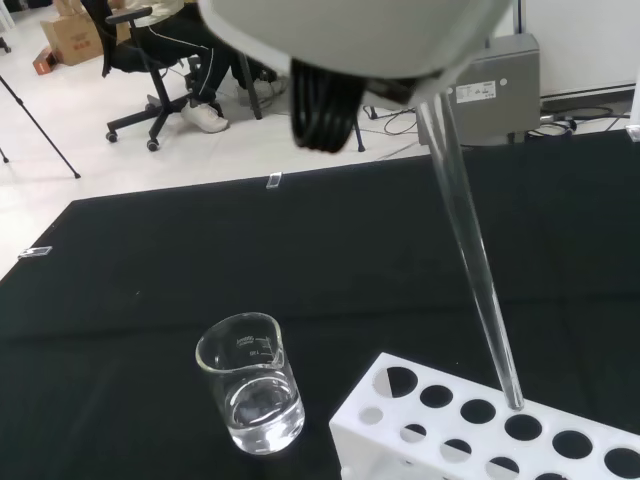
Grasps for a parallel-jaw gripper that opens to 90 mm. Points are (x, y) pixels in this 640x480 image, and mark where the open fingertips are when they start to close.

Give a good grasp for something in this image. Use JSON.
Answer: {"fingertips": [[193, 389], [299, 347]]}

